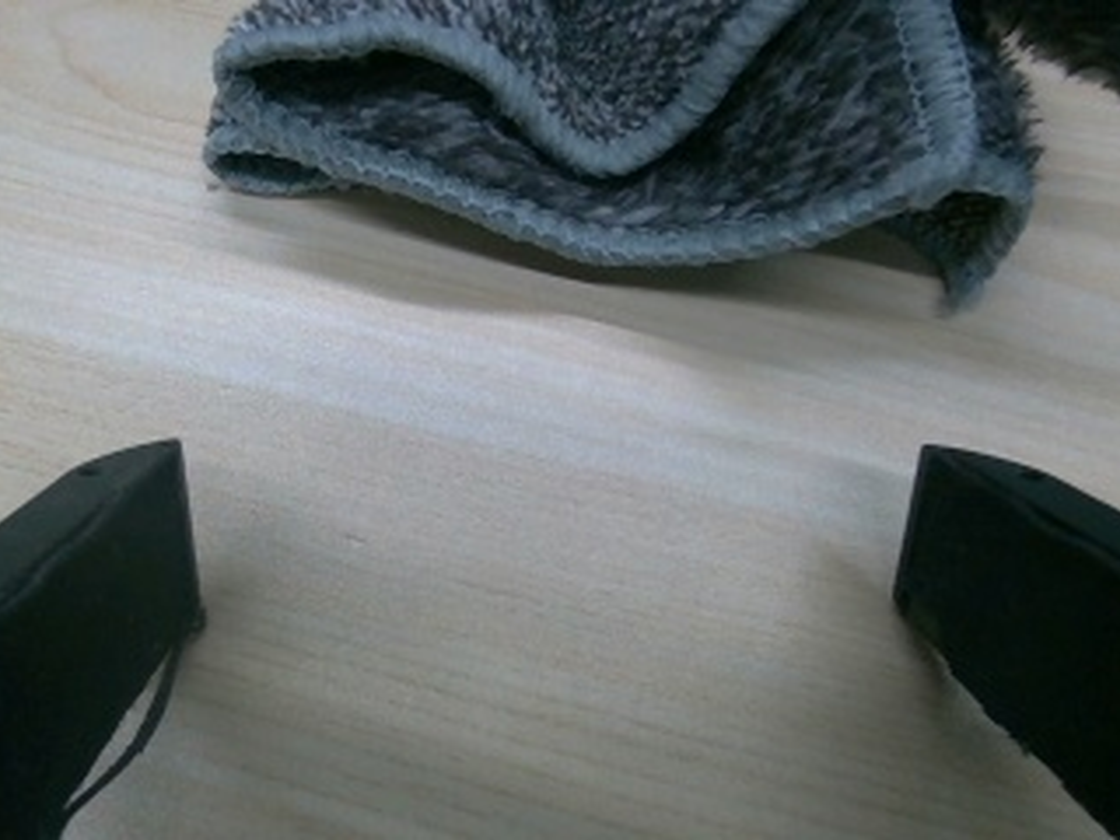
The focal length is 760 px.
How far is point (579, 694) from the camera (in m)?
0.10
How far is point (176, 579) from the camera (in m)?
0.08
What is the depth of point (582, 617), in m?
0.10
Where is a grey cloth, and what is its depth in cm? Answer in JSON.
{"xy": [652, 131], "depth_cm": 10.7}
